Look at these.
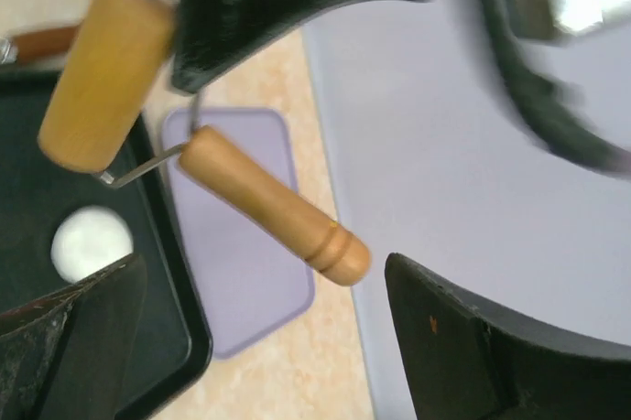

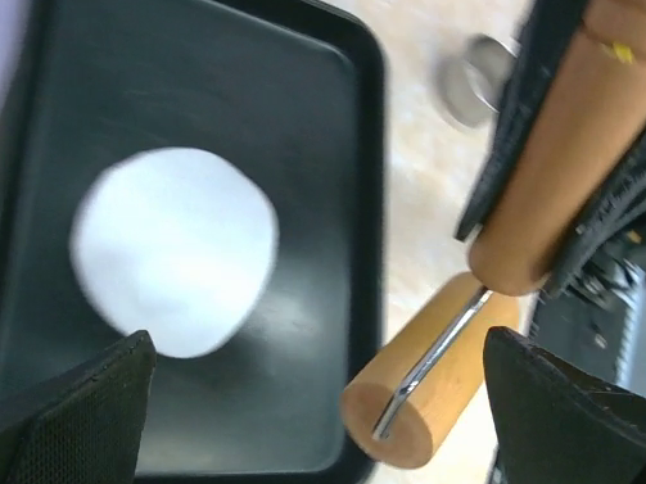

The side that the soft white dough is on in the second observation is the left.
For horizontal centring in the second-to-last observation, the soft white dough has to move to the right.
